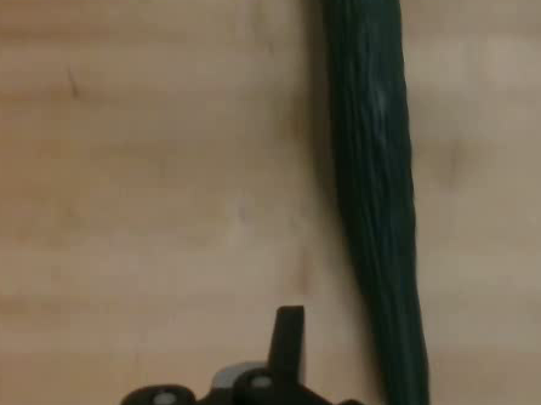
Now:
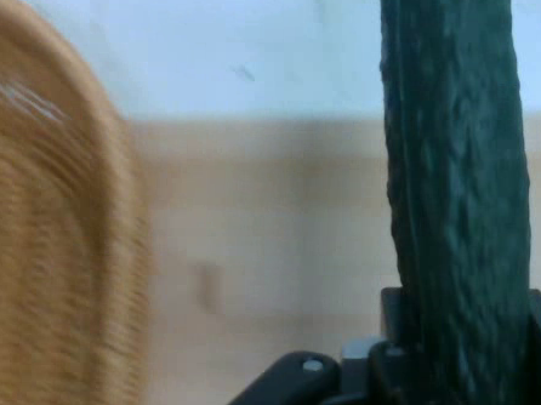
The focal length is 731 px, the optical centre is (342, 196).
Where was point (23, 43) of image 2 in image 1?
out of view
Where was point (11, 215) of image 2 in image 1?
out of view
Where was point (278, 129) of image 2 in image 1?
out of view
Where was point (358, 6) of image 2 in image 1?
out of view
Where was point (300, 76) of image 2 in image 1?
out of view
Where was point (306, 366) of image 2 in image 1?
on the gripper
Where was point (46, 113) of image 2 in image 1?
out of view
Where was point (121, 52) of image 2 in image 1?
out of view
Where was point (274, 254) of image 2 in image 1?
out of view
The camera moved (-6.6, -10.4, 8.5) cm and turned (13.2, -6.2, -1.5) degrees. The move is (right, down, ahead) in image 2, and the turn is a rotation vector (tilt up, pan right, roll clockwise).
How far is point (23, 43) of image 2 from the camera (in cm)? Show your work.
In image 1: out of view, so can't triangulate
Depth by eye ≈ 28.9 cm
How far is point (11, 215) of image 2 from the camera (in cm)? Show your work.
In image 1: out of view, so can't triangulate
Depth by eye ≈ 32.9 cm
